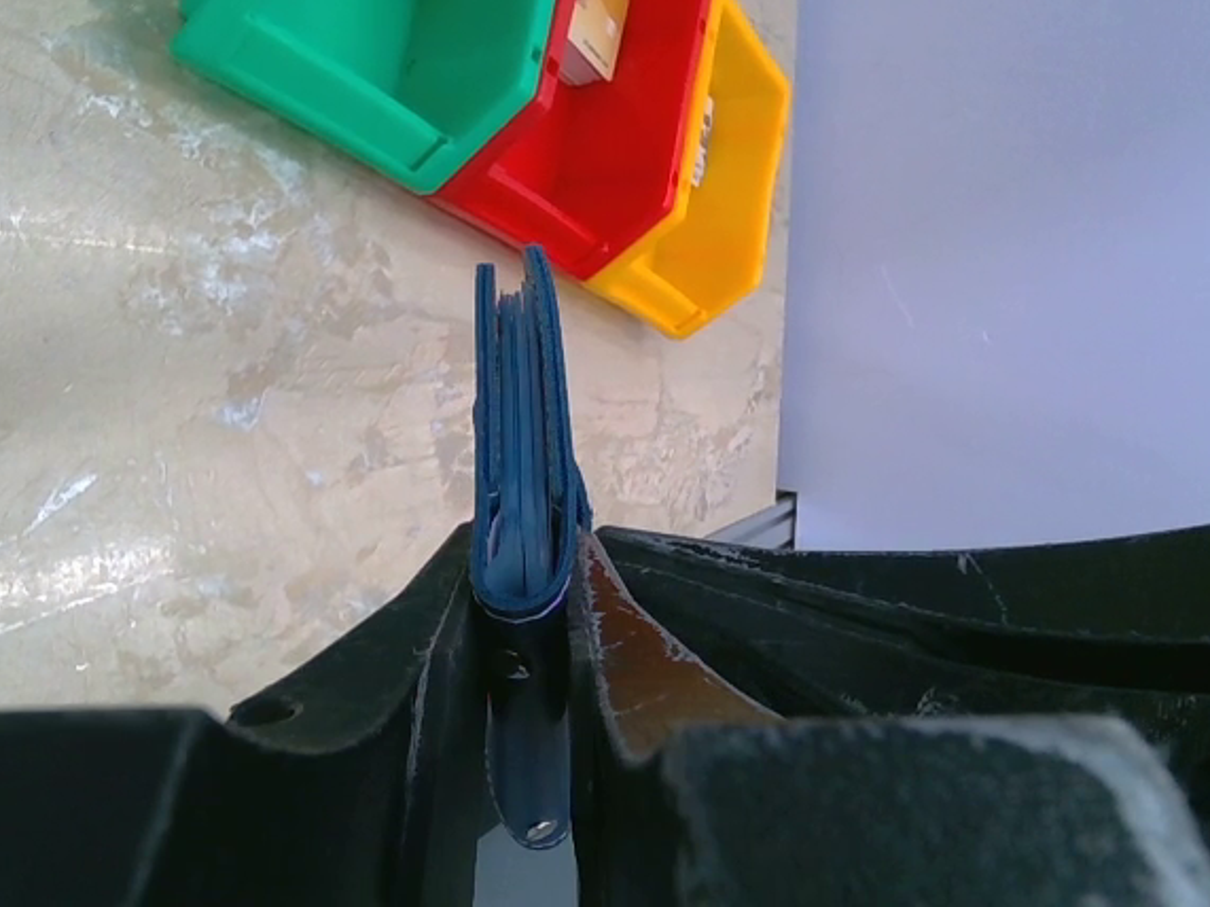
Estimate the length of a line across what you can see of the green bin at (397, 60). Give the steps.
Real size ≈ 14.1 cm
Opposite edges: (174, 41), (545, 41)
Size in the image = 545 − 174 = 371 px
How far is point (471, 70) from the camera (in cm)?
34.9
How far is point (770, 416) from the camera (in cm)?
76.4
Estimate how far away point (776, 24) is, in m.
0.708
